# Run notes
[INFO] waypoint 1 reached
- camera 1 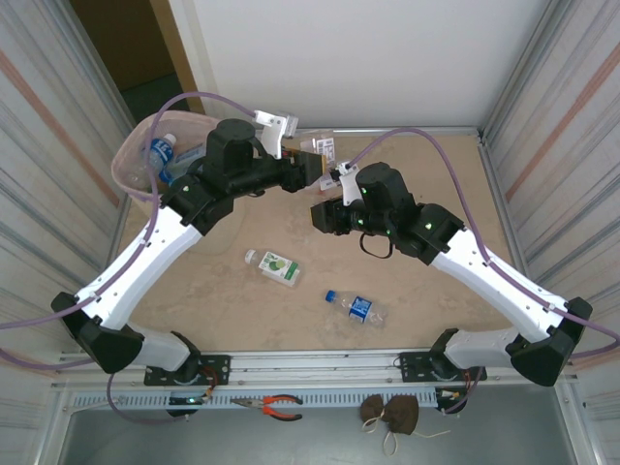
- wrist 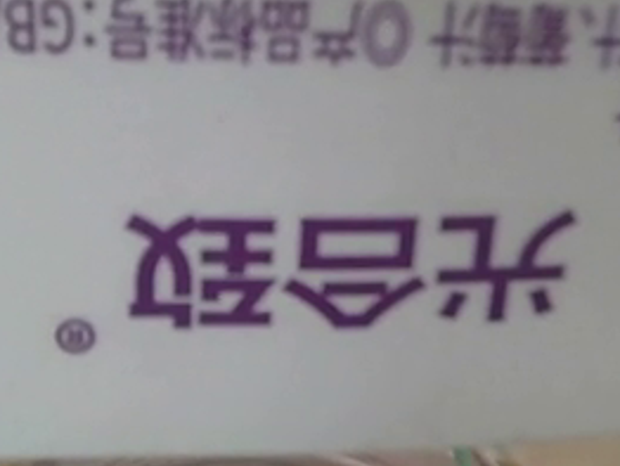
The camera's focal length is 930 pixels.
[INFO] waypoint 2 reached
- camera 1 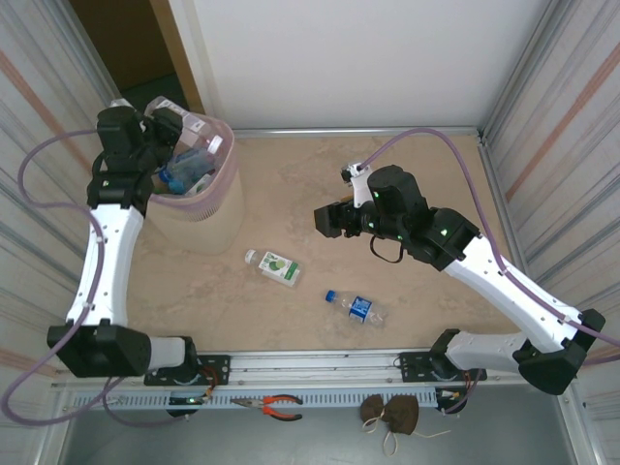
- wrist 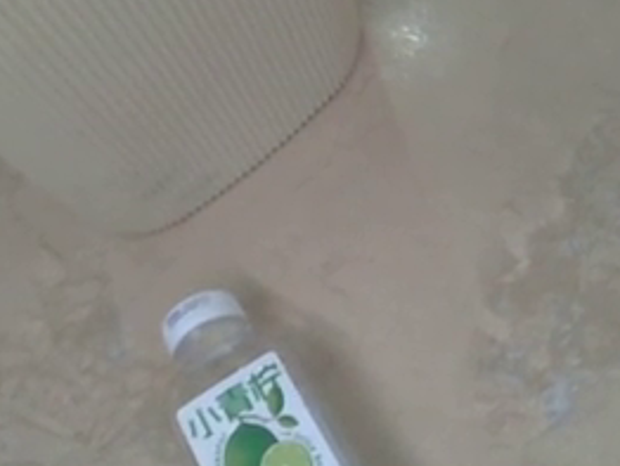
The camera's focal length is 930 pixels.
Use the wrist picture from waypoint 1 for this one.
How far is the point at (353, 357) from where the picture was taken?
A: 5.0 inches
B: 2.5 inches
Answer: B: 2.5 inches
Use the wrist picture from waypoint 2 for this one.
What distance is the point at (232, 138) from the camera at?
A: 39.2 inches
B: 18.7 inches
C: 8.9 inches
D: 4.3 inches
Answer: B: 18.7 inches
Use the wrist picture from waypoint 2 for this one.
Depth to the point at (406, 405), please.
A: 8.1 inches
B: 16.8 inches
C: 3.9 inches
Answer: B: 16.8 inches
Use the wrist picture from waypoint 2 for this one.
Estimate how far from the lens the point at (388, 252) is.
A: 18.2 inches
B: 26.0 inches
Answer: A: 18.2 inches
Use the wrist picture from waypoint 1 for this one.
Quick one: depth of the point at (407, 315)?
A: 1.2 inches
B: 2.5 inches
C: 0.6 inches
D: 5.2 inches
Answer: B: 2.5 inches
